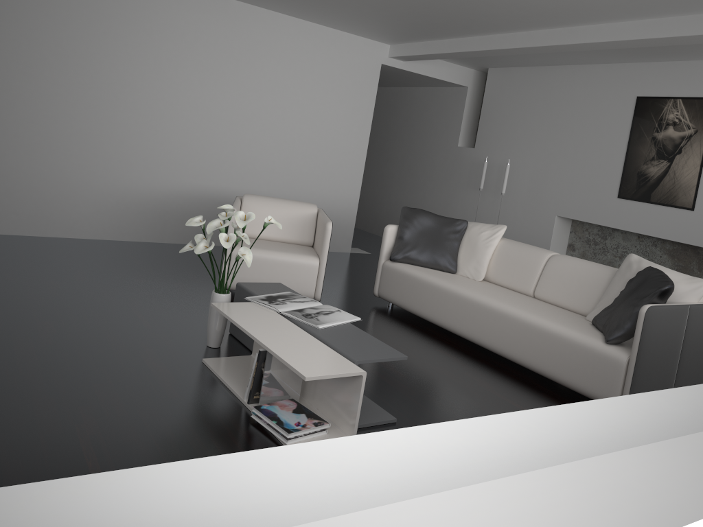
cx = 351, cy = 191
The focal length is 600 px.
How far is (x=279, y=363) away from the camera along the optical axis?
106 inches

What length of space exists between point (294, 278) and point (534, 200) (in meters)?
3.44

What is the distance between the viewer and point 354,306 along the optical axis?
4.76 m

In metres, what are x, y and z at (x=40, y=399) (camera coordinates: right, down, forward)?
(-1.27, 0.85, 2.47)

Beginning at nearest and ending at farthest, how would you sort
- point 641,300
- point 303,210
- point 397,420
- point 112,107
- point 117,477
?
point 117,477 → point 397,420 → point 641,300 → point 303,210 → point 112,107

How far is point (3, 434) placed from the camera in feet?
7.11

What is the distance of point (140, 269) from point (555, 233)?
14.0 ft

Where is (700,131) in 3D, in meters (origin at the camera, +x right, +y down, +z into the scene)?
(3.08, -0.53, 5.33)

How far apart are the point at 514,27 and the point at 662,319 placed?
2968 millimetres

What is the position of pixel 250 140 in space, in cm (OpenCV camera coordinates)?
(-105, -53, 634)

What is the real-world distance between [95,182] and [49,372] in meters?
3.16

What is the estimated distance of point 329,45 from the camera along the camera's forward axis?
21.9ft

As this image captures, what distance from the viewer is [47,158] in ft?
17.5

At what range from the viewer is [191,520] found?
516 millimetres

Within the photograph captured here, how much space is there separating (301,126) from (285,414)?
173 inches

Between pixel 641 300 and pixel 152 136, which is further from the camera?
pixel 152 136

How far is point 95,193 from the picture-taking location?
18.4ft

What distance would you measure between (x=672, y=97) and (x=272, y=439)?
4895mm

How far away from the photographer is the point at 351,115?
696cm

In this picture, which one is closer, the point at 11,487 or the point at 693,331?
the point at 11,487

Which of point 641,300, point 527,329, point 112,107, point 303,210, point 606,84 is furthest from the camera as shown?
point 606,84

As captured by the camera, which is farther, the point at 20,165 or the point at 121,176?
the point at 121,176

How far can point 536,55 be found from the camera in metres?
6.33
